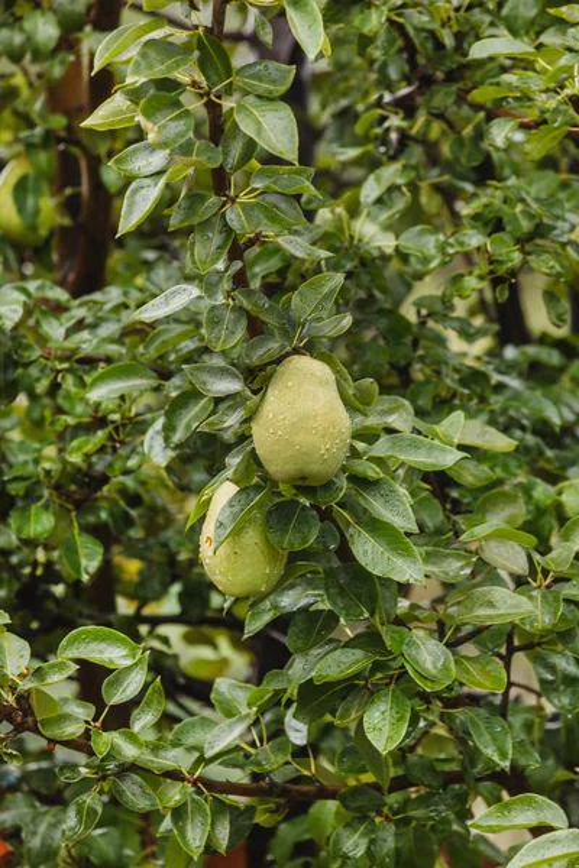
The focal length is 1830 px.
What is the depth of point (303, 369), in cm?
126.3
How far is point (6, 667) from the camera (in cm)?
129.3
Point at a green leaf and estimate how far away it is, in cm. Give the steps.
Location: (521, 815)
Edges: (471, 823), (563, 810)
Size in the image = sqrt((563 - 471)^2 + (823 - 810)^2) = 93 px
Physical size ≈ 6.3 cm
Distance from the camera = focal length * physical size / size in the image = 1830 * 6.3 / 93 = 124.0 cm
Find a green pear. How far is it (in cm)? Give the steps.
Location: (301, 424)
Edges: (301, 483), (303, 356)
Size in the image = sqrt((303 - 301)^2 + (483 - 356)^2) = 127 px
Physical size ≈ 8.7 cm
Distance from the camera = focal length * physical size / size in the image = 1830 * 8.7 / 127 = 125.4 cm
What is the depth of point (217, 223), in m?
1.312
